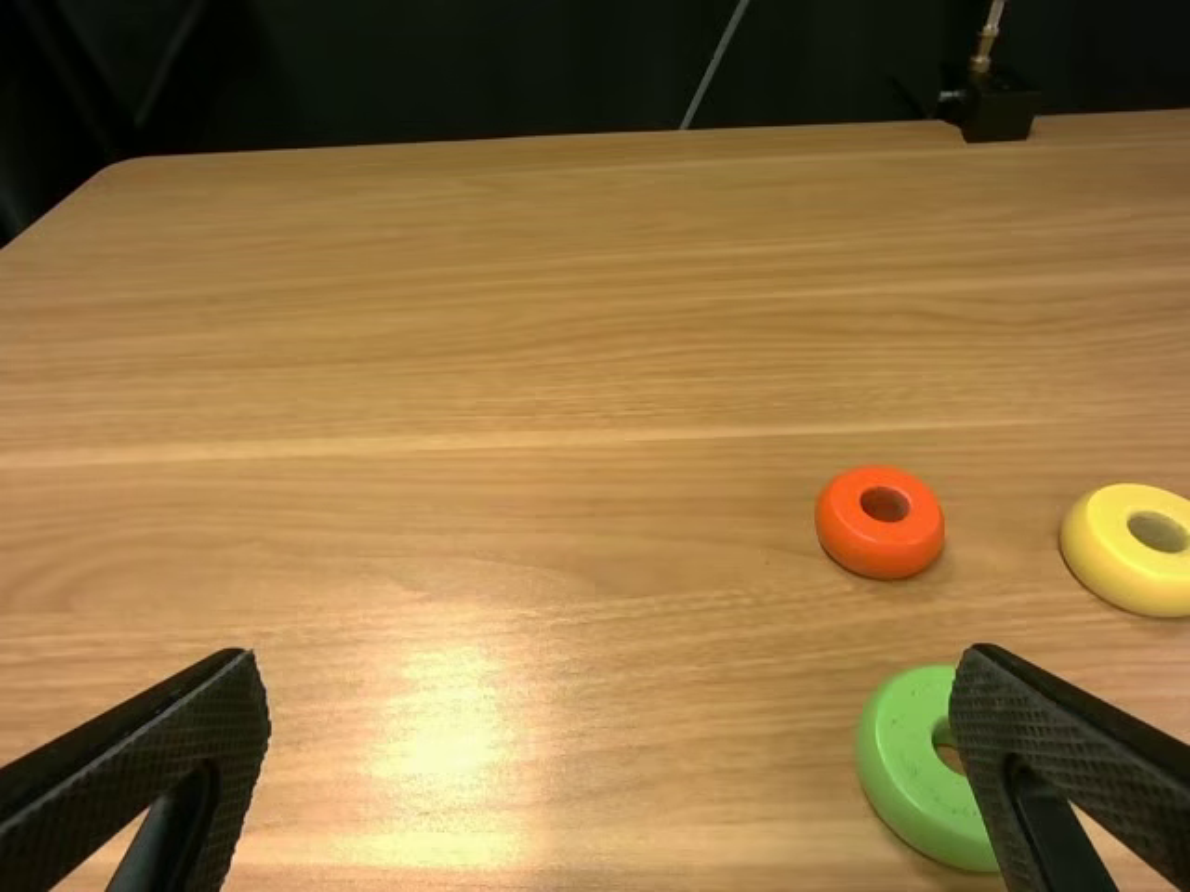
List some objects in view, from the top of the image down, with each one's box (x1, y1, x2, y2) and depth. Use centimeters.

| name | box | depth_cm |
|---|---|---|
| red toy ring | [816, 466, 945, 580] | 24.6 |
| yellow toy ring | [1060, 483, 1190, 617] | 23.5 |
| green toy ring | [857, 665, 998, 872] | 17.9 |

